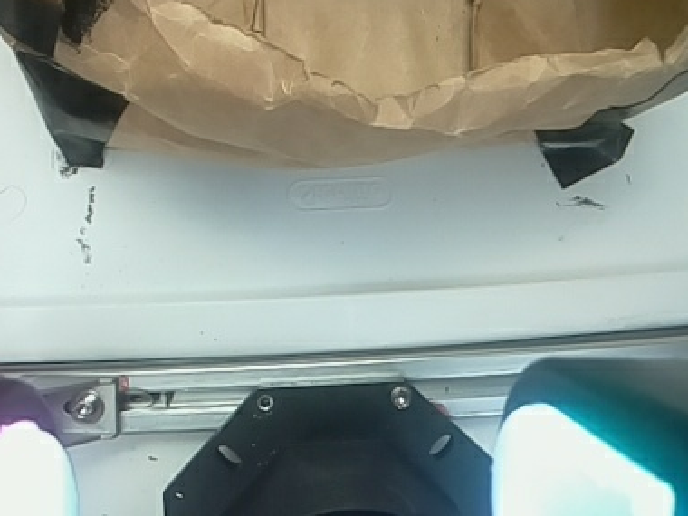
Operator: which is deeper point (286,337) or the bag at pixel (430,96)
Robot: Point (286,337).
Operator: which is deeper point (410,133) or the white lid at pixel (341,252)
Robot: The white lid at pixel (341,252).
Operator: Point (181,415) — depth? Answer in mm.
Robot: 269 mm.
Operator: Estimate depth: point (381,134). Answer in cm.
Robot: 15.6 cm.
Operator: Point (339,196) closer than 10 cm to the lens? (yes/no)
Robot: No.
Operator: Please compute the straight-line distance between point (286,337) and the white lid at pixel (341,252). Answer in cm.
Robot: 4.6 cm.
